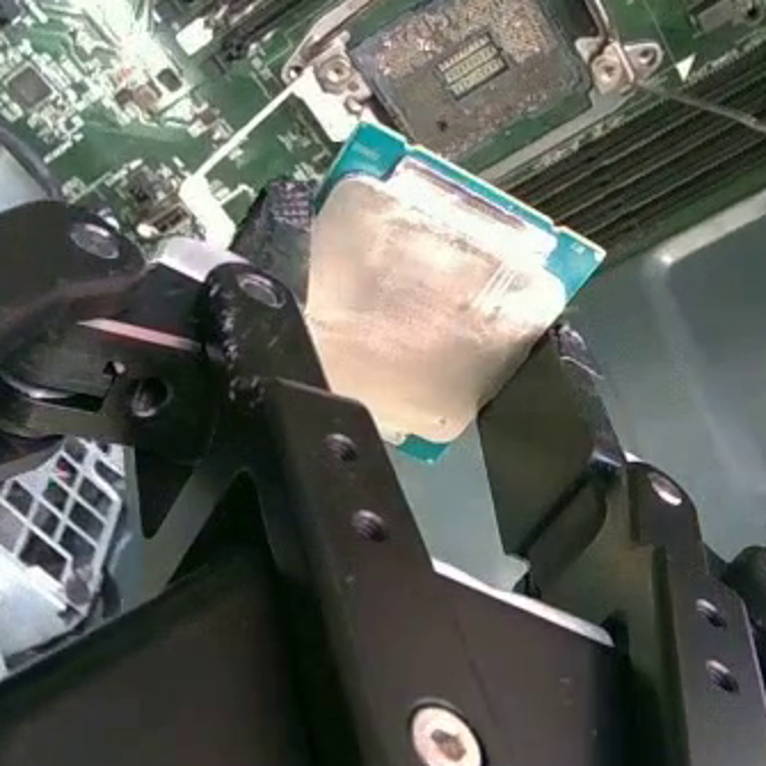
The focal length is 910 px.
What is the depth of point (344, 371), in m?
0.153
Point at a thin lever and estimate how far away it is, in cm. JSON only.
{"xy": [746, 120], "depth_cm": 29.0}
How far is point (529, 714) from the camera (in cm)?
7.7
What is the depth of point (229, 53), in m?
0.277
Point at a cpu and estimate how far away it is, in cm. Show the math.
Pixel: (417, 302)
Edge pixels: (311, 240), (522, 359)
Apparent size = sqrt((522 - 311)^2 + (359 - 240)^2) = 242 px
Actual size ≈ 4.0 cm
Depth = focal length * actual size / apparent size = 910 * 4.0 / 242 = 15.0 cm
